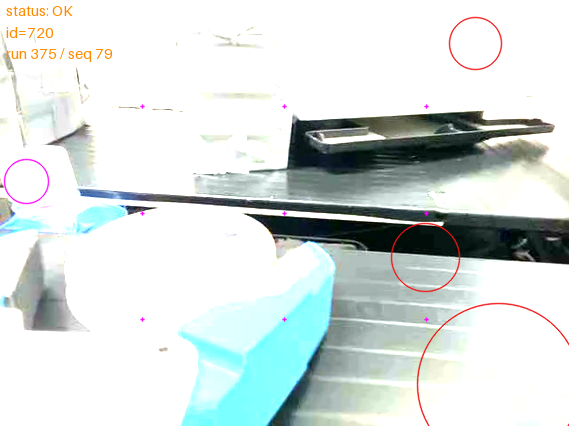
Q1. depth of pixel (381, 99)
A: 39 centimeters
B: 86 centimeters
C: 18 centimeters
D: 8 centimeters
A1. A

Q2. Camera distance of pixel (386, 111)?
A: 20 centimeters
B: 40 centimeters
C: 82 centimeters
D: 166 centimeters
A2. B

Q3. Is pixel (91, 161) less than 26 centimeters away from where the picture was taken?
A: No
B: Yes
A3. A

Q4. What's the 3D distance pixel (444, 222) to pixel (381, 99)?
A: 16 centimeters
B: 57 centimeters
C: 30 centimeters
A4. A

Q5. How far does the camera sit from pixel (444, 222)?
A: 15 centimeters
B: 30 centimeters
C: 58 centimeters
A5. B

